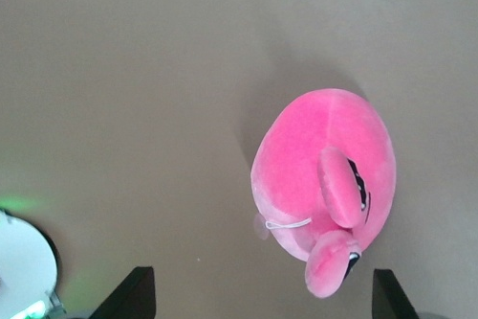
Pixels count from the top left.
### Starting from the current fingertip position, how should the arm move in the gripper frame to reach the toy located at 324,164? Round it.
4 cm right, then 4 cm up, then 11 cm forward.

